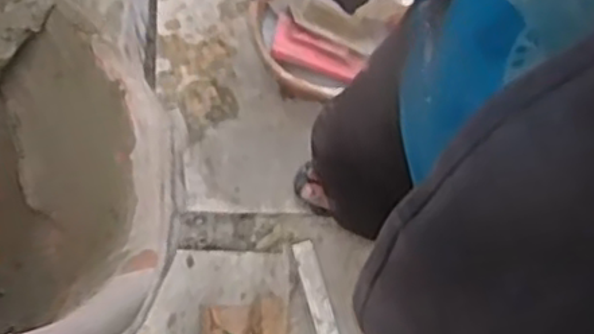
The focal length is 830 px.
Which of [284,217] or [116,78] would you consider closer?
[116,78]

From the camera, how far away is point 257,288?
1245mm

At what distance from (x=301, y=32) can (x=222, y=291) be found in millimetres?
401

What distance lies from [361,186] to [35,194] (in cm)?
50.7

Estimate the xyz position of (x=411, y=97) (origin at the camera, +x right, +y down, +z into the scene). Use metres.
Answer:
(0.065, -0.039, 0.466)

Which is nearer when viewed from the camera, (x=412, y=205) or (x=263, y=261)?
(x=412, y=205)

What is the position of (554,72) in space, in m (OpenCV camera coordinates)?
(0.085, -0.031, 0.268)

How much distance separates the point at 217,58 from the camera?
133.5 cm

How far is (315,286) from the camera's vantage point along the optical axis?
1264mm

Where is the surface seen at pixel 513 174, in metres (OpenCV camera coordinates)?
(0.079, 0.003, 0.297)

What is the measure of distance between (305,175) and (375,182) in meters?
0.454

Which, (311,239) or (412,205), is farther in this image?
(311,239)

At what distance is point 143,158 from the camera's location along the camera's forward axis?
1.264 feet

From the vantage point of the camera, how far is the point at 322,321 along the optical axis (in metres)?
1.251

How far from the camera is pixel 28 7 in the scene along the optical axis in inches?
15.85

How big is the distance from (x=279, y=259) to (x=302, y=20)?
1.195ft

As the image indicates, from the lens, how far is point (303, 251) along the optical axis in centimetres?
126.6

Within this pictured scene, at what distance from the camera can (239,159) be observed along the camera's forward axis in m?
1.315

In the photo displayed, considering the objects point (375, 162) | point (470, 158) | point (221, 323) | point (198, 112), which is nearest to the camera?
point (470, 158)

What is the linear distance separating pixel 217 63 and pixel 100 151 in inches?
36.27

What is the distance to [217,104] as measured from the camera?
1.310 metres

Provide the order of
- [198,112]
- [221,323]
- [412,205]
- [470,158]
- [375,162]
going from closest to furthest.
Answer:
1. [470,158]
2. [412,205]
3. [375,162]
4. [221,323]
5. [198,112]

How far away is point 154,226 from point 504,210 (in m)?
0.142
